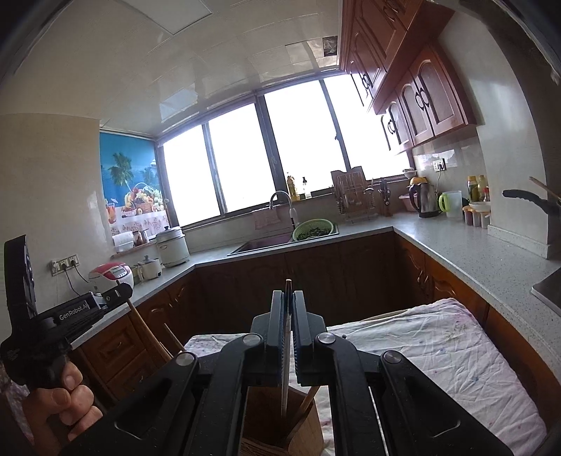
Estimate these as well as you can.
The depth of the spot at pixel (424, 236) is 85 cm.
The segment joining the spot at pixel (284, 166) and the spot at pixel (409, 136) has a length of 121 cm.
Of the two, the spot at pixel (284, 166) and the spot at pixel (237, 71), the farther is the spot at pixel (284, 166).
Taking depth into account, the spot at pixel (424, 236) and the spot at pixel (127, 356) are 158 cm apart.
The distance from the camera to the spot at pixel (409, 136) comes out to 111 cm.
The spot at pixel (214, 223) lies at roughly 209 cm from the camera.
